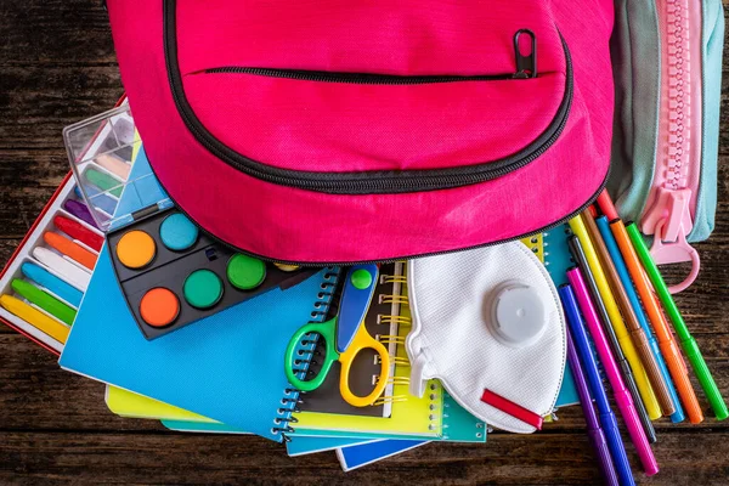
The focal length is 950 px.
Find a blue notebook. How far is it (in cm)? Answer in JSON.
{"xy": [196, 350], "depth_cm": 62.7}
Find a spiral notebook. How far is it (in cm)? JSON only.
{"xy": [329, 399], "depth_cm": 63.2}
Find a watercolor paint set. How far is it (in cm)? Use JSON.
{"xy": [158, 236], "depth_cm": 62.1}
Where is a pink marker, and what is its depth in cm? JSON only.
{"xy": [614, 374], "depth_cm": 64.0}
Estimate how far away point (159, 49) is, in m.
0.546
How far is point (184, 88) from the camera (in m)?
0.540
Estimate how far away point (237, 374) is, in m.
0.628
